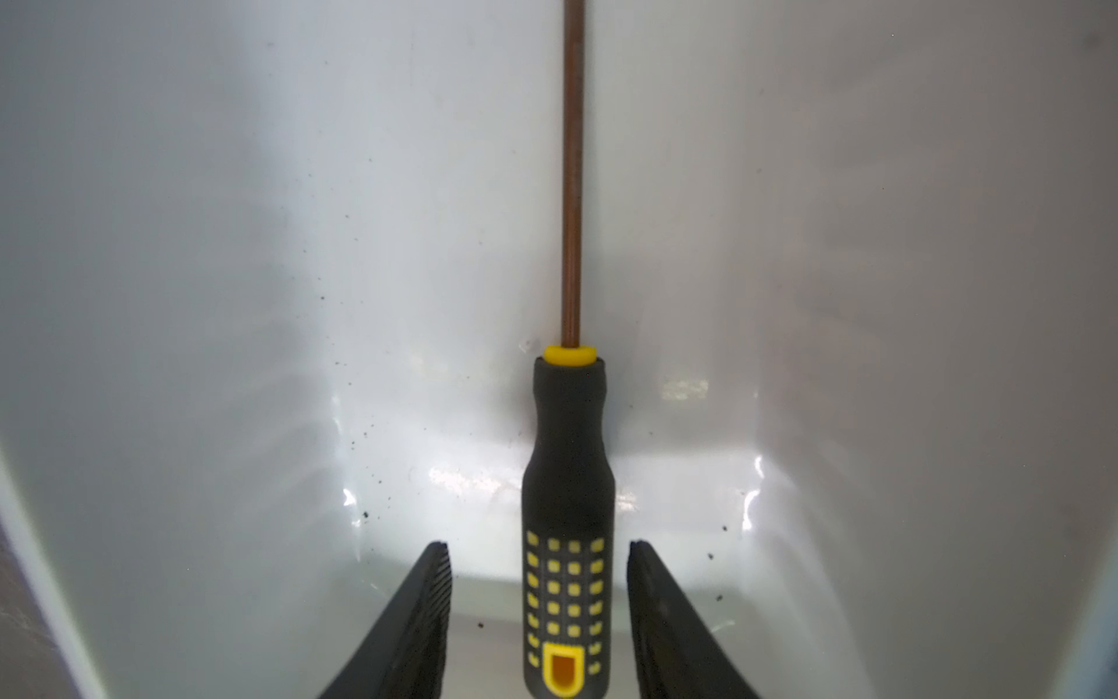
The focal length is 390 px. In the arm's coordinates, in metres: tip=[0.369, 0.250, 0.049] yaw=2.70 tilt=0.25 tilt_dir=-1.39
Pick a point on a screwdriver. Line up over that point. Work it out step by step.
Screwdriver: at (568, 489)
Spot straight below the gripper: (548, 539)
Gap right in the picture ≈ 0.004 m
Gap up in the picture ≈ 0.012 m
Picture right, in the arm's axes = (cos(yaw), sin(yaw)) = (cos(2.70), sin(2.70)) = (-0.904, 0.427)
Picture up, in the arm's axes = (-sin(yaw), cos(yaw)) = (-0.427, -0.904)
Move = gap right · picture right + gap up · picture up = 0.004 · (-0.904, 0.427) + 0.012 · (-0.427, -0.904) = (-0.009, -0.009) m
Goal = tip + move = (0.369, 0.250) + (-0.009, -0.009) = (0.360, 0.241) m
Length of the move = √((-0.009)² + (-0.009)²) = 0.013 m
Lined up to begin with (within 0.02 m)? 0.013 < 0.02, so yes
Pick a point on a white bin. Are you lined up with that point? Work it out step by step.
White bin: at (281, 173)
Spot straight below the gripper: (548, 539)
Gap right in the picture ≈ -0.076 m
Gap up in the picture ≈ 0.086 m
Picture right, in the arm's axes = (cos(yaw), sin(yaw)) = (cos(2.70), sin(2.70)) = (-0.904, 0.427)
Picture up, in the arm's axes = (-sin(yaw), cos(yaw)) = (-0.427, -0.904)
Move = gap right · picture right + gap up · picture up = -0.076 · (-0.904, 0.427) + 0.086 · (-0.427, -0.904) = (0.032, -0.110) m
Goal = tip + move = (0.369, 0.250) + (0.032, -0.110) = (0.401, 0.140) m
Length of the move = √(0.032² + (-0.110)²) = 0.115 m
Lined up (within 0.02 m)? 0.115 ≥ 0.02, so no
